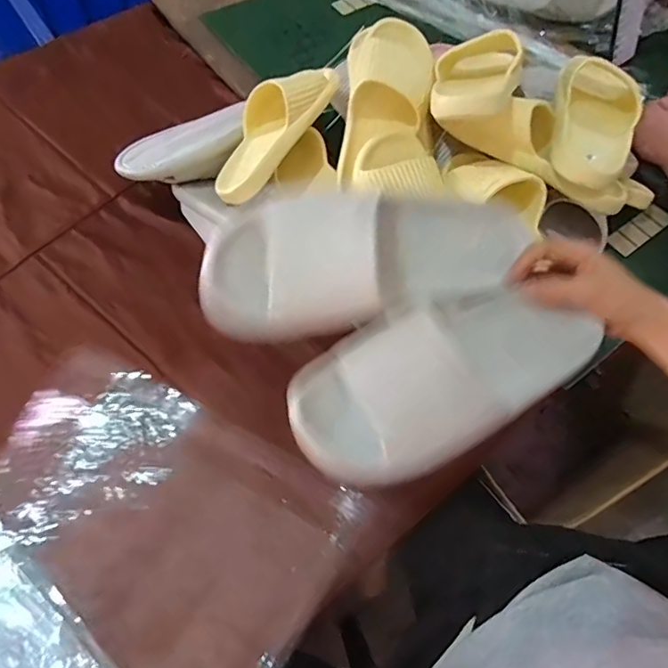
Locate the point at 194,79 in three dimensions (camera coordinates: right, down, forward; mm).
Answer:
(-239, -435, 861)

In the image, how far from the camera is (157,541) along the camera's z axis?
1.209 feet

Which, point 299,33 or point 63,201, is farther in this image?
point 299,33

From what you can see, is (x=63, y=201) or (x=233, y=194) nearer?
(x=233, y=194)

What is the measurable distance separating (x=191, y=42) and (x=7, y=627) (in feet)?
3.034

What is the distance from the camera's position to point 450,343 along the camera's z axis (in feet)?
1.259

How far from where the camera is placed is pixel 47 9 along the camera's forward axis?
1.430 m

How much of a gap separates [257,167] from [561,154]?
37.2 cm

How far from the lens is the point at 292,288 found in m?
0.393

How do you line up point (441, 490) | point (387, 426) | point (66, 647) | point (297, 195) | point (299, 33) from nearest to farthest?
1. point (387, 426)
2. point (66, 647)
3. point (441, 490)
4. point (297, 195)
5. point (299, 33)

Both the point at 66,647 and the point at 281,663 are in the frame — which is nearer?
the point at 281,663

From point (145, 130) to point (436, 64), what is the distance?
467 mm

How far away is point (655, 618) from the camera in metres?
0.366

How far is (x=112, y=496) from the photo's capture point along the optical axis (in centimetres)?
37.7

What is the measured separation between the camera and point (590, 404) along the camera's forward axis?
38.23 inches

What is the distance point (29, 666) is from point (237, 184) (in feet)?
1.888

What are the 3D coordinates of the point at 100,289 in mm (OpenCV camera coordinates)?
(-322, -60, 684)

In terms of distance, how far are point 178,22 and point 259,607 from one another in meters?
0.988

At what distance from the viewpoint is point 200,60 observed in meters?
0.888

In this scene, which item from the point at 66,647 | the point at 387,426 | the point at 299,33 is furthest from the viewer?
the point at 299,33

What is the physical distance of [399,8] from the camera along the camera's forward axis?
944 millimetres

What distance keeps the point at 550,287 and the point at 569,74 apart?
38.6 centimetres

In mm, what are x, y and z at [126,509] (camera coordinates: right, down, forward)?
(-158, 134, 373)
